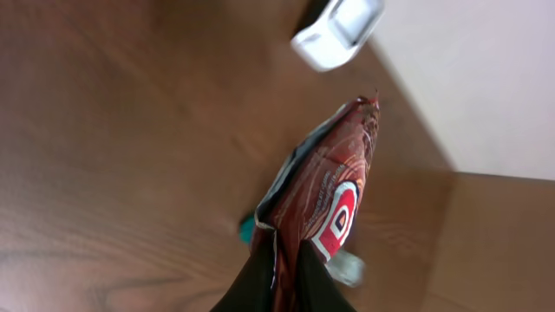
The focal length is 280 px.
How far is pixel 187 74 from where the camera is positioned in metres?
0.340

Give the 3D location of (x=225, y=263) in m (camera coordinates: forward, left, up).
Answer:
(0.398, 0.076, -0.153)

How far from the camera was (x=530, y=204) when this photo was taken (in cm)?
81.6

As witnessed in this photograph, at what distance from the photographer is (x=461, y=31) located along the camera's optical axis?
48.4cm

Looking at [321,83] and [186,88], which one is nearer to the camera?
[186,88]

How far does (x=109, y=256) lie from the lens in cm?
30.3

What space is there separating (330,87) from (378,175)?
0.820 feet

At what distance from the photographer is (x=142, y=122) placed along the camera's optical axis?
313mm

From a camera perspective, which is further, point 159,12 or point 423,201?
point 423,201

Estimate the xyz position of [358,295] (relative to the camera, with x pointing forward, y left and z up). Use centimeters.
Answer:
(62.7, -17.7, -31.1)

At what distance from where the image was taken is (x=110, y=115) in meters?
0.292

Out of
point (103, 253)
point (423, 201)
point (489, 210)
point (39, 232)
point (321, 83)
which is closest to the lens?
point (39, 232)

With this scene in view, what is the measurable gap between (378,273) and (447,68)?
48.8cm

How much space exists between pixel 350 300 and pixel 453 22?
576 millimetres

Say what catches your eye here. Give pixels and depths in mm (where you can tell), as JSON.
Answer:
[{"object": "scanner", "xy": [337, 31], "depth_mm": 410}, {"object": "packet", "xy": [334, 199]}]

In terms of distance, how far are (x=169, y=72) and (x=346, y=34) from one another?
26.2cm

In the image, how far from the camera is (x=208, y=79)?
1.173ft

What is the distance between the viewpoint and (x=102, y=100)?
286mm
